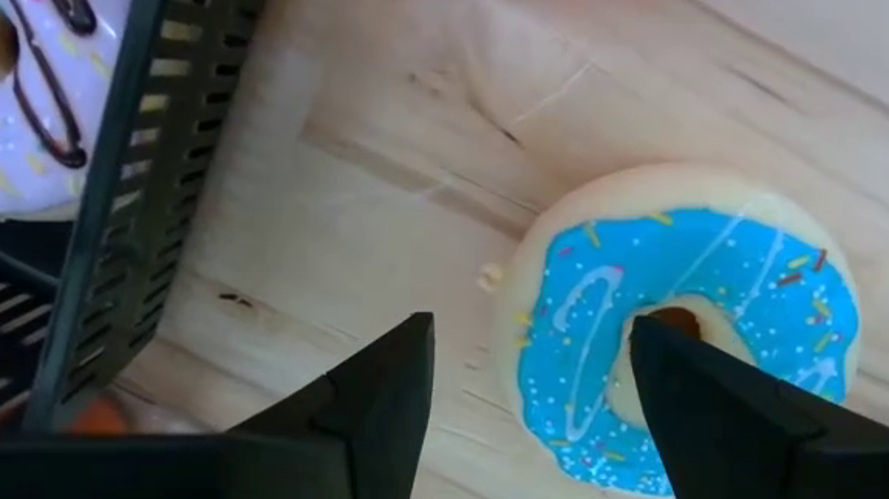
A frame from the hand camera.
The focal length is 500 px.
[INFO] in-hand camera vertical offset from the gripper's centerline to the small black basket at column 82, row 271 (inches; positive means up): +0.8
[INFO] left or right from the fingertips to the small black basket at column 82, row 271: left
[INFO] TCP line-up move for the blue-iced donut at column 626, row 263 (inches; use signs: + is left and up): [-0.7, +0.7]
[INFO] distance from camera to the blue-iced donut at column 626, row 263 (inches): 4.0
